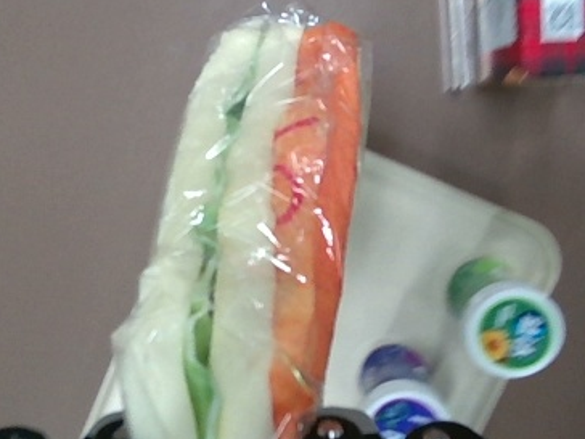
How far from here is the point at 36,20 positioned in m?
0.442

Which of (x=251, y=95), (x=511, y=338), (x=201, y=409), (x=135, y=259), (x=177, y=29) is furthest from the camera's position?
(x=135, y=259)

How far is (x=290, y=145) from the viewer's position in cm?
15.5

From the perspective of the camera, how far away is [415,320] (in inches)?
17.98

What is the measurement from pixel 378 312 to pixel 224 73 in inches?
12.32

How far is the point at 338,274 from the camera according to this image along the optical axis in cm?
14.7

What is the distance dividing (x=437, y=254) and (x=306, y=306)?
12.90 inches

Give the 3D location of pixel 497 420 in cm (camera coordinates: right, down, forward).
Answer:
(14.9, 14.6, 46.6)

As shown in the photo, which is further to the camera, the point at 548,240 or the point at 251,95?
the point at 548,240

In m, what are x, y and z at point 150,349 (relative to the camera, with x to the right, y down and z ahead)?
(-0.028, 0.025, 0.122)

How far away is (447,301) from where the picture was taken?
45.2 cm

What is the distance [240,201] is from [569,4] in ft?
0.808

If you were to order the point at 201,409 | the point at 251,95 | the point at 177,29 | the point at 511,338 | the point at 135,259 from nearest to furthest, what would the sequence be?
the point at 201,409 → the point at 251,95 → the point at 511,338 → the point at 177,29 → the point at 135,259

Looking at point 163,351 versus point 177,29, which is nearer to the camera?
point 163,351

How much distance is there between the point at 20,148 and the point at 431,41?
31.3cm

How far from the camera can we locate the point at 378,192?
1.451 feet

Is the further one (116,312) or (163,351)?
(116,312)

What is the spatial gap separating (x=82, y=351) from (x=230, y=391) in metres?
0.399

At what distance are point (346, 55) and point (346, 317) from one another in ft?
1.012

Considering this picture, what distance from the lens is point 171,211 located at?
148 mm

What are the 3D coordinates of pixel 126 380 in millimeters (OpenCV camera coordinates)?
(-32, 31, 121)

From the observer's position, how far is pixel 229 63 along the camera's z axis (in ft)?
0.585

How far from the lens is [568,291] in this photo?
1.462 feet
